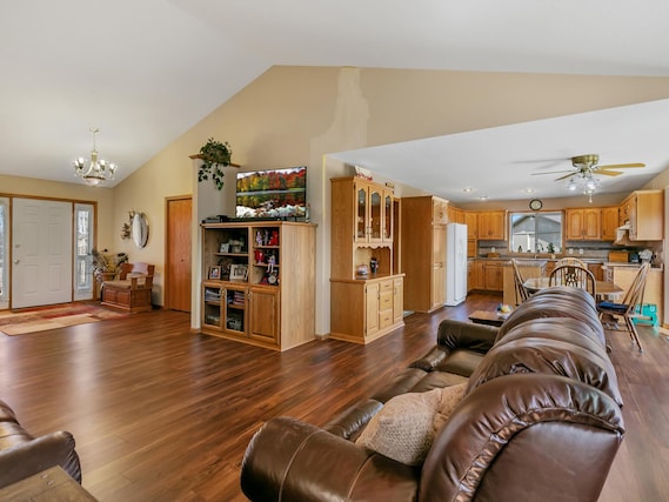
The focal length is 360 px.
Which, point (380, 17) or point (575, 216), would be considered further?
point (575, 216)

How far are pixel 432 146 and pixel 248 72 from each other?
292cm

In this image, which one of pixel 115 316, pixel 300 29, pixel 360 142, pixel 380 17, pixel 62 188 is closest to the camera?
pixel 380 17

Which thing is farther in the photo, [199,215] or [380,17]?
[199,215]

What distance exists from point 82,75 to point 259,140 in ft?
7.45

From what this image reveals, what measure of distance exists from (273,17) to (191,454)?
12.1 feet

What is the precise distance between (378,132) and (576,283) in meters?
3.28

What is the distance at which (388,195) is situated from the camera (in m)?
5.43

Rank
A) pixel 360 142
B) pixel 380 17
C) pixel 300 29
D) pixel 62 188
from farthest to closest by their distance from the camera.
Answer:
pixel 62 188 > pixel 360 142 > pixel 300 29 > pixel 380 17

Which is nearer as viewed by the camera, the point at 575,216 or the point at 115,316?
the point at 115,316

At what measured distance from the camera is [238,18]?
370 cm

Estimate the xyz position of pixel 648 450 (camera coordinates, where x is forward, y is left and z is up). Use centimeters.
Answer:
(220, -194, -124)

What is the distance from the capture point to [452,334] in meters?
2.86

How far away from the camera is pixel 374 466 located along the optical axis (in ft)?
3.58

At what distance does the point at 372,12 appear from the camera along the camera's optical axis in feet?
9.25

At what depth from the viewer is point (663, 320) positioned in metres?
5.51

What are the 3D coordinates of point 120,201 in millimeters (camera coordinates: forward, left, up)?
(7748, 4577, 1056)

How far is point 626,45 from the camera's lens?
2507 millimetres

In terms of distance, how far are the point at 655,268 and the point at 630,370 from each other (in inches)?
126

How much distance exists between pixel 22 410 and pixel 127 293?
4.06 metres

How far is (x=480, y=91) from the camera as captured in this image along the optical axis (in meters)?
3.54

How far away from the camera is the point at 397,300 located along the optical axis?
5418 millimetres

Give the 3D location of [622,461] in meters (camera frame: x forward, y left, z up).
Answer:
(2.10, -1.70, -1.24)
